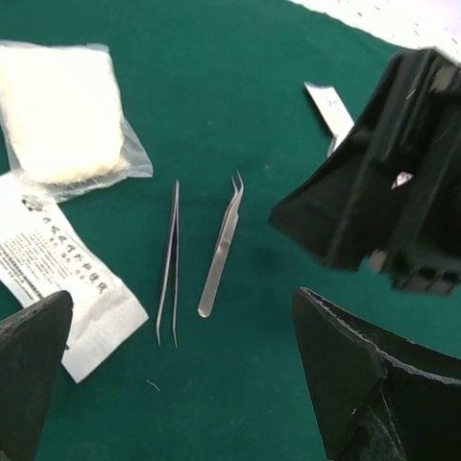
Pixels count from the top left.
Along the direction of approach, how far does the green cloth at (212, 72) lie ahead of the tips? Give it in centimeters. Around 26.7 cm
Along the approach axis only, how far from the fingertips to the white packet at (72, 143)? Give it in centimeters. Around 12.8 cm
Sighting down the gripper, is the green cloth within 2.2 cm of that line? No
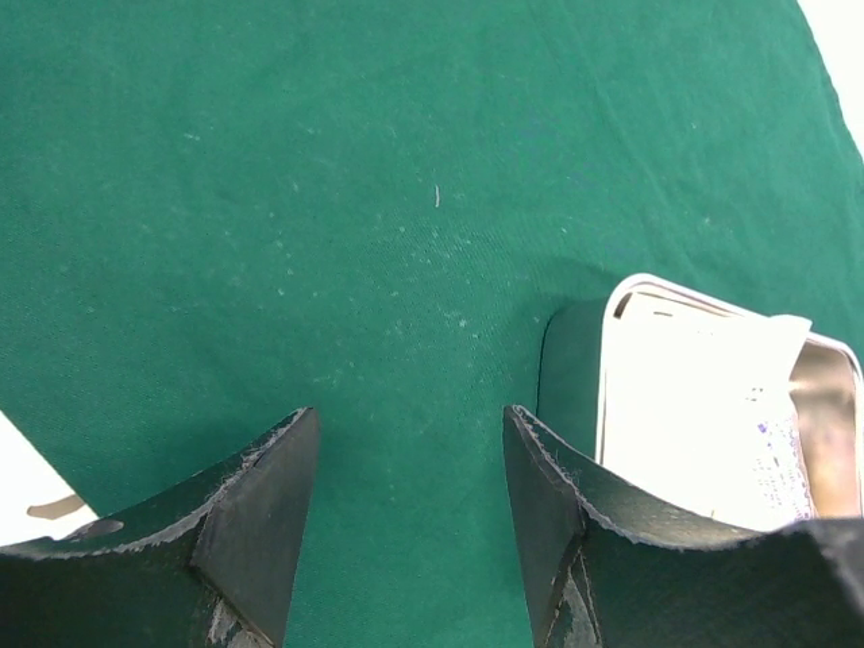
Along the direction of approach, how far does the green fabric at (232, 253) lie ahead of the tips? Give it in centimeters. Around 6.2 cm
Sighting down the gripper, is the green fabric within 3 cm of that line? No
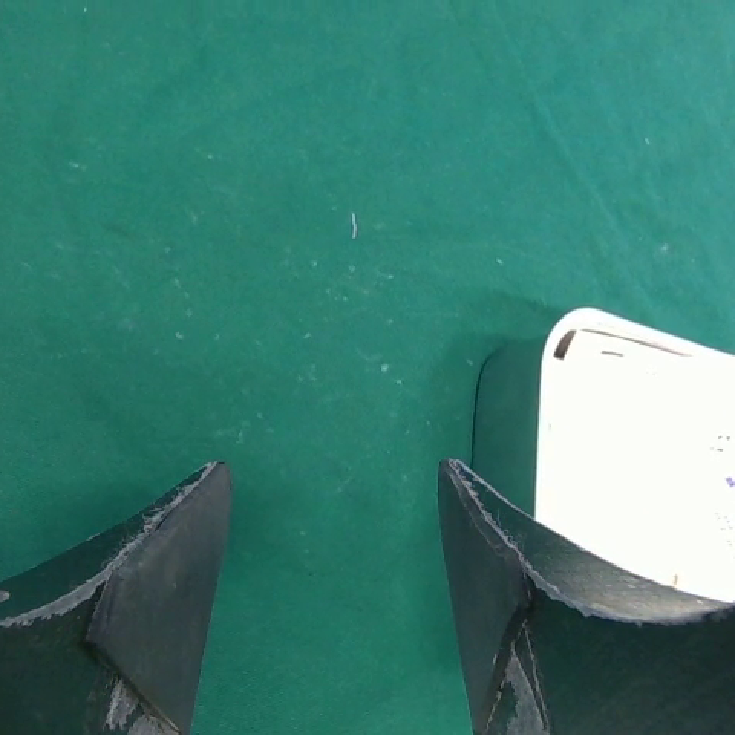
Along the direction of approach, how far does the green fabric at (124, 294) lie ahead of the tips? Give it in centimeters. Around 6.3 cm
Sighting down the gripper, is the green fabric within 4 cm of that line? No
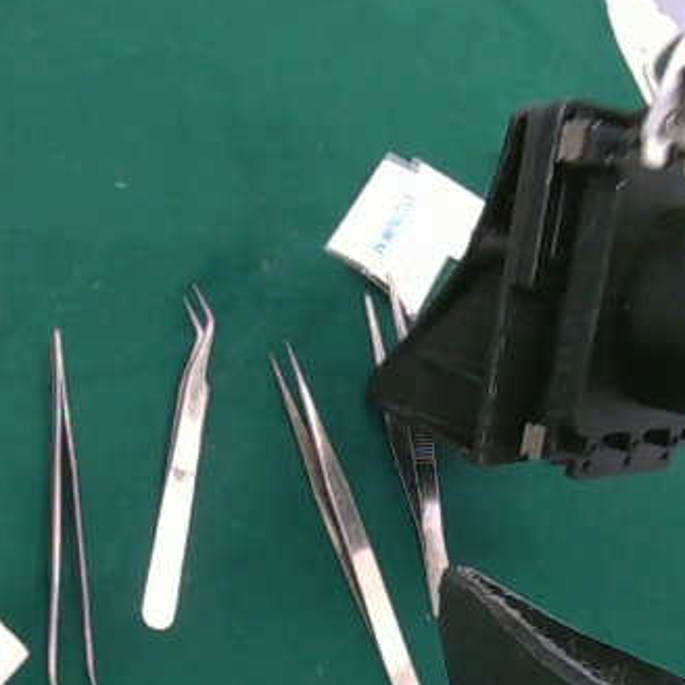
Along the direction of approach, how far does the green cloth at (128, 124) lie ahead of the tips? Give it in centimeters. Around 23.1 cm
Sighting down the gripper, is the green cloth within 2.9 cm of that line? No
